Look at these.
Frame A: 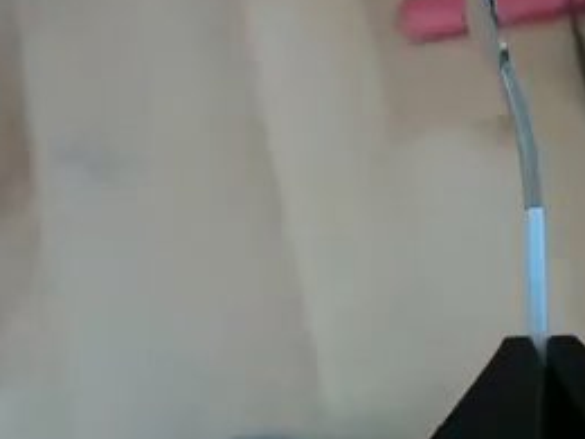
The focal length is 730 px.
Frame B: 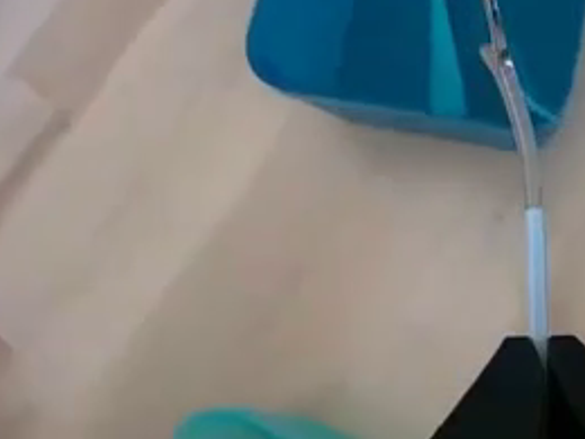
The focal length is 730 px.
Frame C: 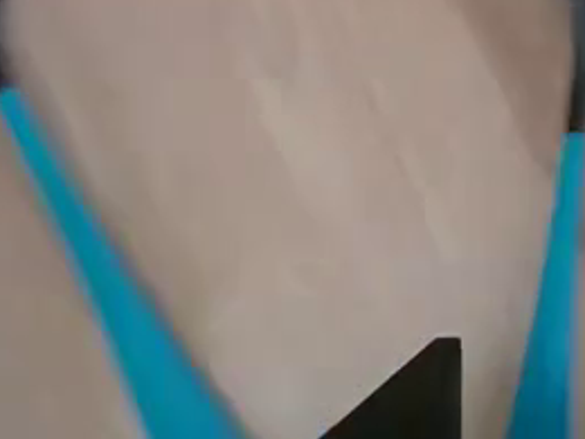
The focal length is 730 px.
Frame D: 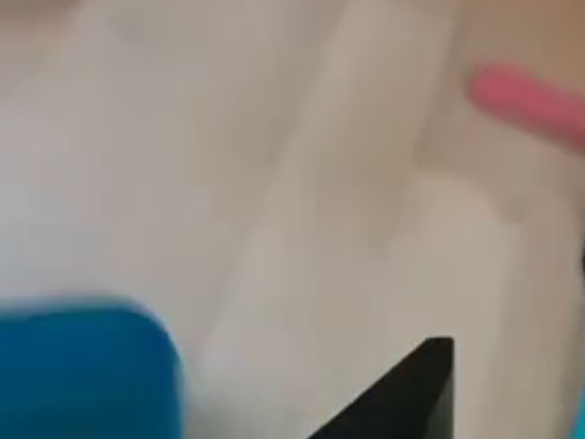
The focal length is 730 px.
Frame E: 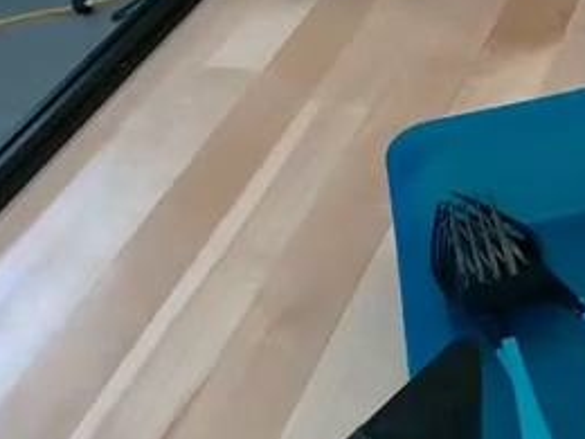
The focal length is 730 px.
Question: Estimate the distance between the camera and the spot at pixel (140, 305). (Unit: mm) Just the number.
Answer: 386

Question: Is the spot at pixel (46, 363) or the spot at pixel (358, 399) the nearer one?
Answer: spot at pixel (358, 399)

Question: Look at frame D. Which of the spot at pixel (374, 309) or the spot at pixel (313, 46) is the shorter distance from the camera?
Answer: spot at pixel (374, 309)

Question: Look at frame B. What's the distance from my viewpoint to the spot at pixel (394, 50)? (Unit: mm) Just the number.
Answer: 338

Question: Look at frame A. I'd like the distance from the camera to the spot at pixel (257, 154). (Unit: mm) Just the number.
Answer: 292

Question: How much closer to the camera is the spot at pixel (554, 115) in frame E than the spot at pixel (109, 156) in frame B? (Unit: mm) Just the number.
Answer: 92

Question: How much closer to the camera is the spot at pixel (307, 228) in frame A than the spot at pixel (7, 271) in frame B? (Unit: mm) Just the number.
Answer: 121

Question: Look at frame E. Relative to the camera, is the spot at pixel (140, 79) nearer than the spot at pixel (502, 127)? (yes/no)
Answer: No

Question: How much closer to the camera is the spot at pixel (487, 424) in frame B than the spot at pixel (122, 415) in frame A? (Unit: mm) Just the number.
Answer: 211

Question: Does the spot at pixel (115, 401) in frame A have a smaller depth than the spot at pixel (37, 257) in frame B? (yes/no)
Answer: Yes

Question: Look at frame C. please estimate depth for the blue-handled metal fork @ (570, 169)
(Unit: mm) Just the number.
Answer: 128

